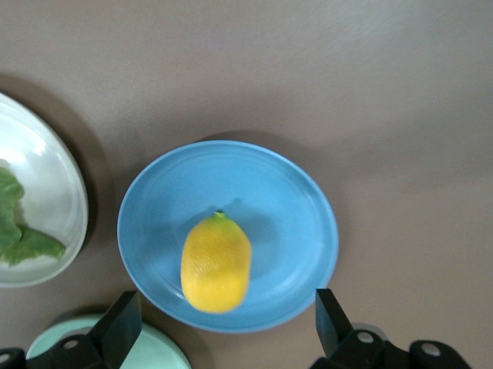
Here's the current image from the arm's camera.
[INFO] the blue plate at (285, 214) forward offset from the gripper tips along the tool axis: 110 millimeters
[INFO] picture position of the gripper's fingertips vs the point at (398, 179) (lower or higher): lower
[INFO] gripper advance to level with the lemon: 64 millimeters
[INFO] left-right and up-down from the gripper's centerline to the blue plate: 45 millimeters right, then 21 millimeters up
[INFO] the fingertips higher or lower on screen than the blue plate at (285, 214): lower
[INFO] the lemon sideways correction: 13 millimeters left
